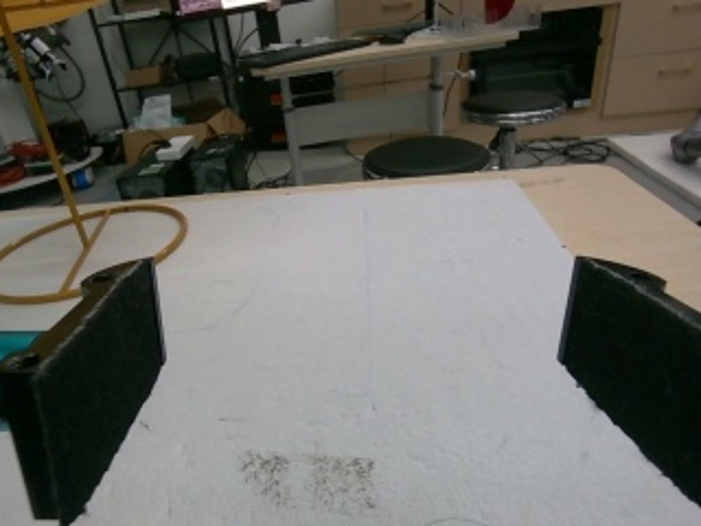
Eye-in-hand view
[request] How far from the camera would you say point 193,389 is?
[reply] 8.6 inches
[request] What distance separates point 193,389 from point 653,77?
[reply] 110.8 inches
[request] How far does point 570,393 lie from the point of view of this shot?
[reply] 8.0 inches
